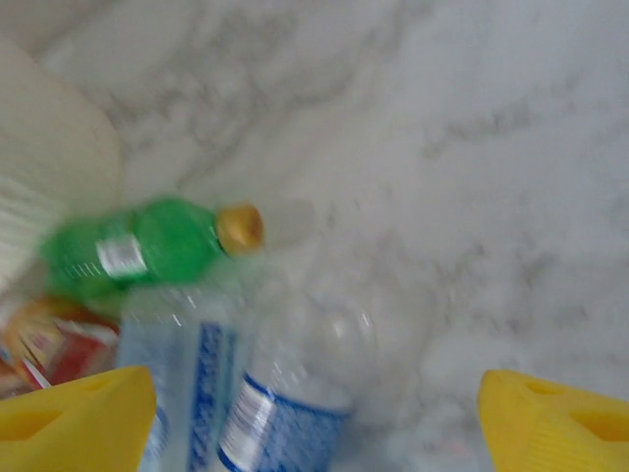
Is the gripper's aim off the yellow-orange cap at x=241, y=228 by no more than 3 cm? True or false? false
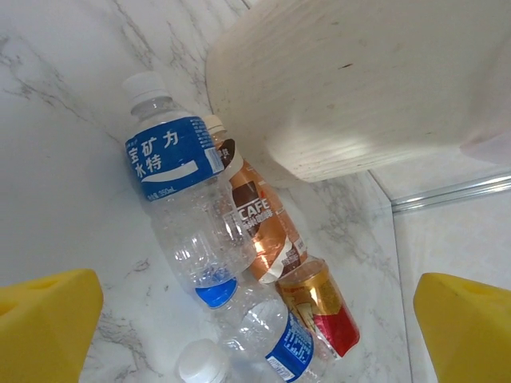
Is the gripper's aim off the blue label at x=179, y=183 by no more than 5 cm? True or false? false
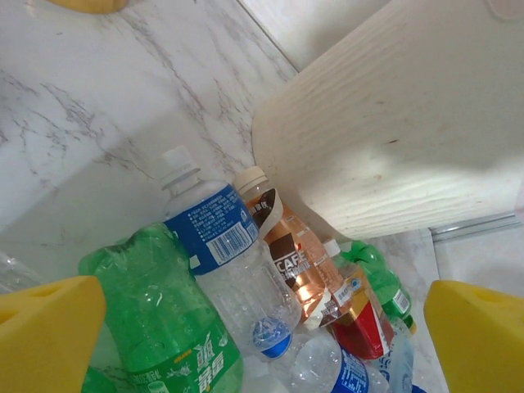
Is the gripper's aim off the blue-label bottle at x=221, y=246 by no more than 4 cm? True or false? false
